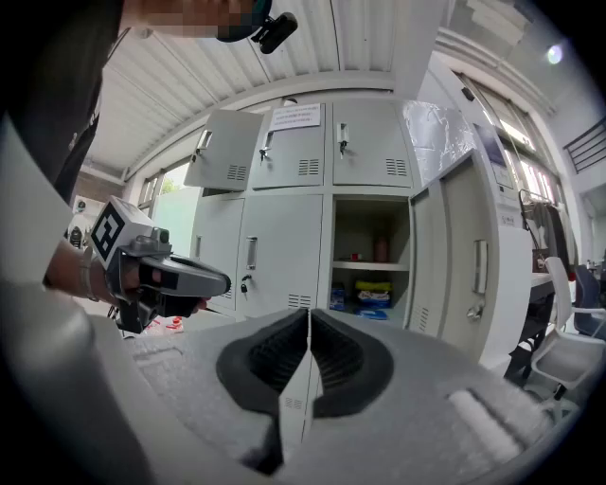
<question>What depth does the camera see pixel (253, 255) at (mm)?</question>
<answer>448</answer>
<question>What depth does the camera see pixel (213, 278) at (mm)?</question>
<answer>144</answer>
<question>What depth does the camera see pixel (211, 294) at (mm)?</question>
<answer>143</answer>
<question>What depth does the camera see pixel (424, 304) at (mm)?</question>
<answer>289</answer>
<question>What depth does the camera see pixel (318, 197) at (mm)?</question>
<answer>433</answer>
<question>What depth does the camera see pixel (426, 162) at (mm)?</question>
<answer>394</answer>
